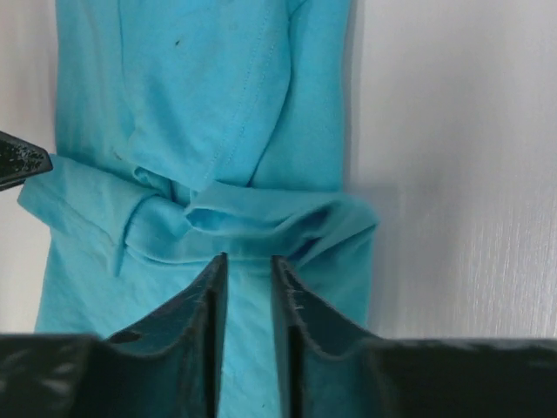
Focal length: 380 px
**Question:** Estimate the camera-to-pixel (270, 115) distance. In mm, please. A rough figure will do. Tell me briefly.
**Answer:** Approximately 170 mm.

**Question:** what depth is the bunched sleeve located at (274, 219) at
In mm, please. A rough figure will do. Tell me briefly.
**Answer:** Its depth is about 164 mm.

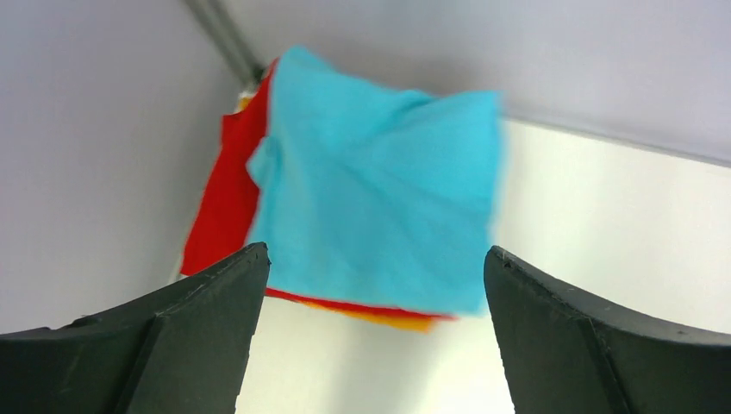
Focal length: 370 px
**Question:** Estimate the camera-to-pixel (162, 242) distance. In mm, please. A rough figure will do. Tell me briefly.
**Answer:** Approximately 461 mm.

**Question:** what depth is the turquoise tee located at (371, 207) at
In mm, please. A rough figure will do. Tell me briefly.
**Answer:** Its depth is about 337 mm.

